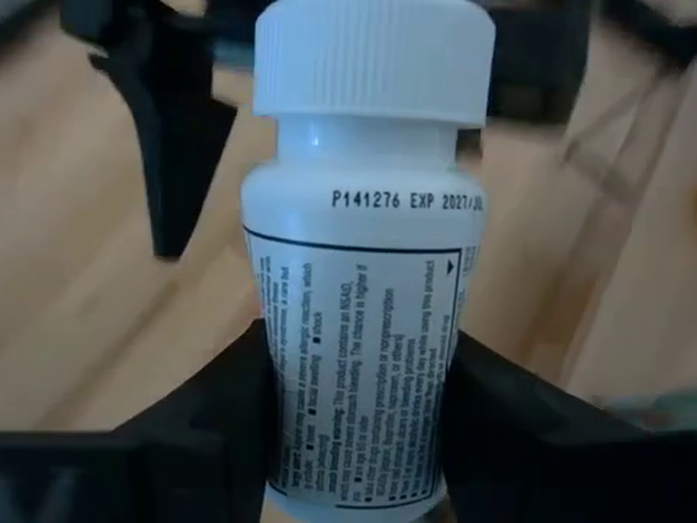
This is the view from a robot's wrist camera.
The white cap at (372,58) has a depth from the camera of 69 millimeters.
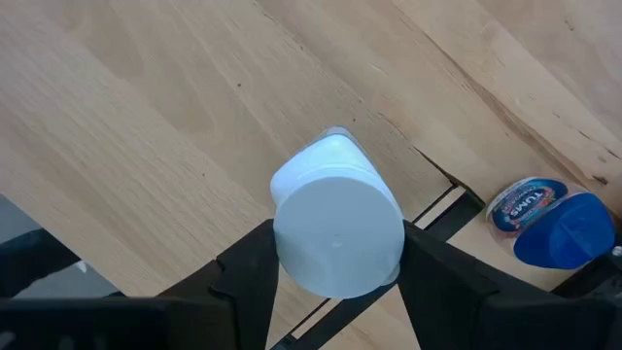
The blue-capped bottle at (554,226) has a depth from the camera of 228 millimeters.
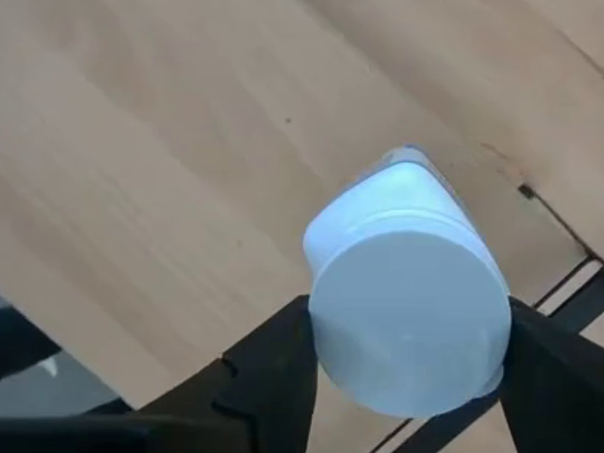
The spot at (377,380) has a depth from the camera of 95 millimeters.
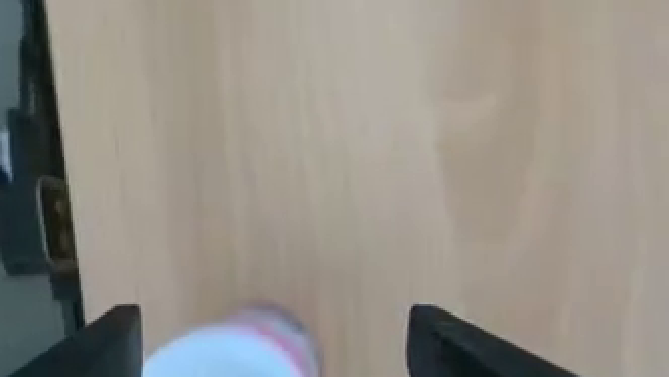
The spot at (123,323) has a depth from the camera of 91 millimeters.
